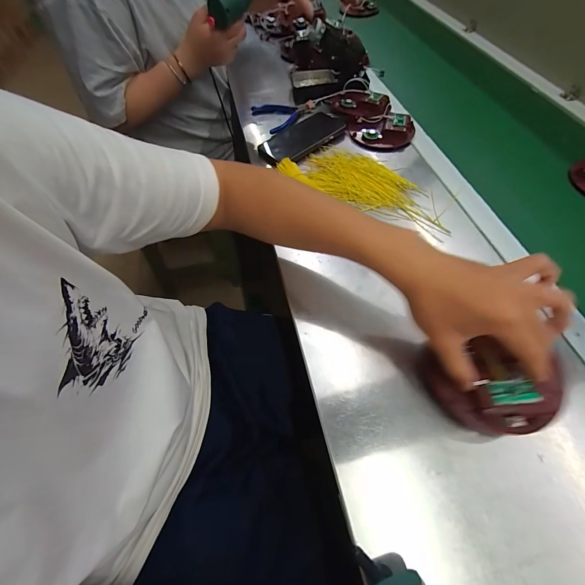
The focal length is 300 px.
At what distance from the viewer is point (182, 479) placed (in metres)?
0.370

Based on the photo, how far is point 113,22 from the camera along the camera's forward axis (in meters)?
0.507

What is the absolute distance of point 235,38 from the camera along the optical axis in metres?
0.535

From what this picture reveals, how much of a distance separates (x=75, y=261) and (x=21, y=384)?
8.6 cm

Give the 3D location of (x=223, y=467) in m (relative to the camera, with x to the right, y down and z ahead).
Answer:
(-0.093, 0.233, 0.394)

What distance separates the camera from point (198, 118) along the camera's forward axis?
74.0 cm

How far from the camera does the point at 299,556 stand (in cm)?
38.7

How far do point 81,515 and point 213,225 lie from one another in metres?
0.309

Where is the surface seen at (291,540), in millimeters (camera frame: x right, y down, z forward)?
(-1, 342, 407)

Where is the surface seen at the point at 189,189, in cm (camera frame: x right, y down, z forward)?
(-9.7, -9.7, 27.7)

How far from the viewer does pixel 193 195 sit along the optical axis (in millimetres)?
282

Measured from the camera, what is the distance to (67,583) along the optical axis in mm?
237

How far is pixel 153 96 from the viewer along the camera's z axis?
2.114 ft

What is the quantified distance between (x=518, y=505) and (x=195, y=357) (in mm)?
395

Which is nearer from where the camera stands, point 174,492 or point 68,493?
point 68,493

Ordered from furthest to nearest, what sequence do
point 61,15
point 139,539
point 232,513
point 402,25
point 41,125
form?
1. point 402,25
2. point 61,15
3. point 232,513
4. point 139,539
5. point 41,125

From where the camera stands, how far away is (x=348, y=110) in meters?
0.591

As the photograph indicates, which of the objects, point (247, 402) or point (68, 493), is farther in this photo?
point (247, 402)

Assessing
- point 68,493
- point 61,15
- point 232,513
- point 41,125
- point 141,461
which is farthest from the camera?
point 61,15

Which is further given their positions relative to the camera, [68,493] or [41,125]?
[68,493]

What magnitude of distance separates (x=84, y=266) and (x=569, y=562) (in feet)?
1.491

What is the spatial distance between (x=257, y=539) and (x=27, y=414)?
1.189 ft

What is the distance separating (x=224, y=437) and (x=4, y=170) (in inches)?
14.37
